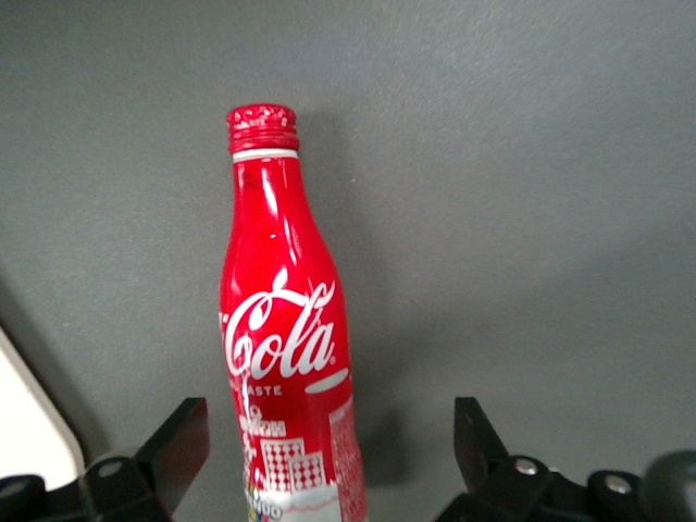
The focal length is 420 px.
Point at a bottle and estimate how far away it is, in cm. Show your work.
Position in the image: (283, 338)
Endpoints: (221, 322), (345, 309)
Apparent size = √((345 − 221)² + (322 − 309)²) = 125 px
True size ≈ 4.9 cm
Distance from the camera = focal length × true size ÷ apparent size = 420 × 4.9 ÷ 125 = 16.5 cm
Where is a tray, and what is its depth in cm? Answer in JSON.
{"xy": [27, 436], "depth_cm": 21.3}
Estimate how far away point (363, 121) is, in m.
0.19
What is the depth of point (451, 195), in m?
0.19
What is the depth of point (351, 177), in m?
0.20
